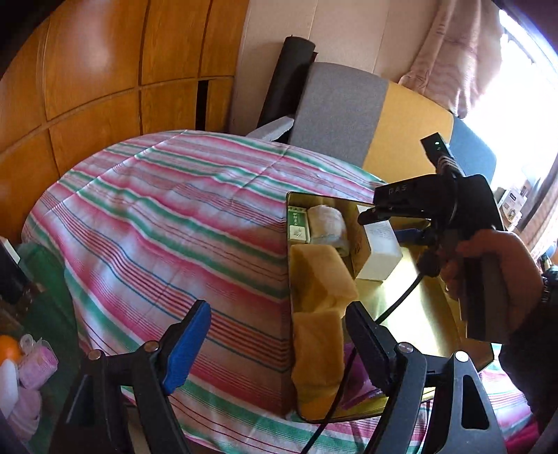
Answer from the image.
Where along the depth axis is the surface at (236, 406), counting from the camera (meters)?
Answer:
0.144 meters
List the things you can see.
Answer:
I can see a bed with a striped sheet, an open box holding a white carton and tan packages, cushions, wooden panels, a curtain, a black handheld device with a cable, and black gripper fingers.
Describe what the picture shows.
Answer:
A hand holds a black device over an open box of packages on a bed with a striped sheet, with wooden panels and cushions behind it and black gripper fingers in the foreground.
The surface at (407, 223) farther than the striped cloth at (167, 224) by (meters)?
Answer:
0.046 meters
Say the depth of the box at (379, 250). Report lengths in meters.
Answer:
0.233 meters
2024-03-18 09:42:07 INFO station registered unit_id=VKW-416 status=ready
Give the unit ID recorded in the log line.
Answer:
The unit ID is VKW-416.
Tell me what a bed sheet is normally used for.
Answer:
covering a mattress
